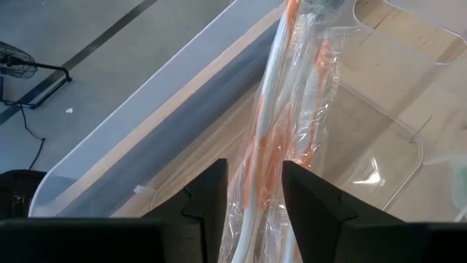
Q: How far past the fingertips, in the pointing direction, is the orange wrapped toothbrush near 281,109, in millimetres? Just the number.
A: 29
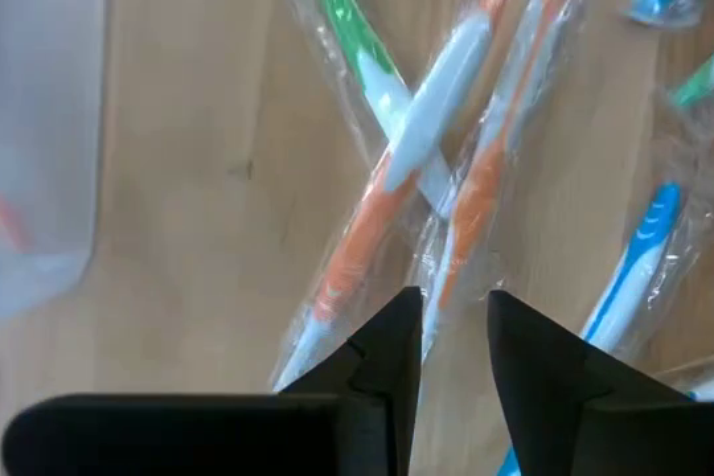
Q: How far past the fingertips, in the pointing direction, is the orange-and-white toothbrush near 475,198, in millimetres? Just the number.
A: 48
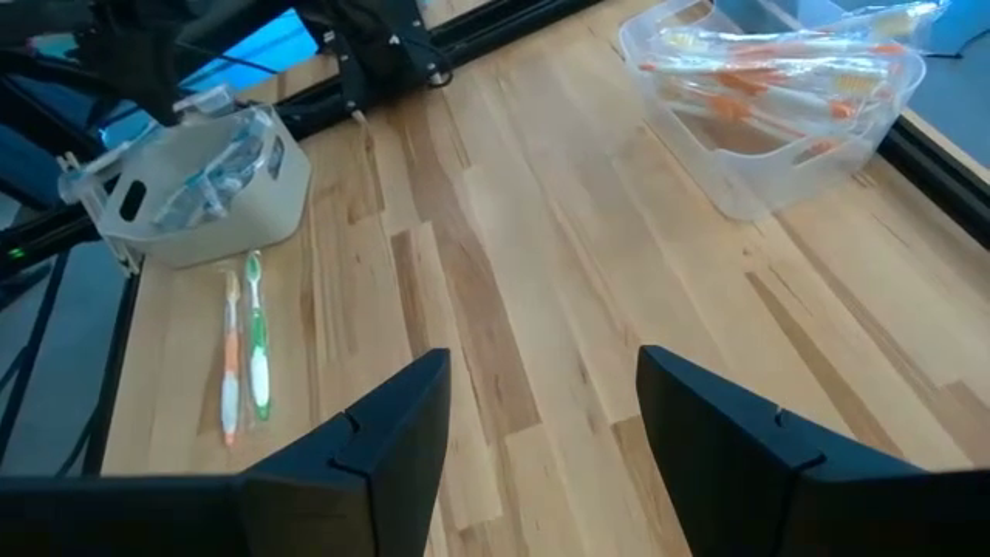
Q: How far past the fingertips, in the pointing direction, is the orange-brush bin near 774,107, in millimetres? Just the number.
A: 285
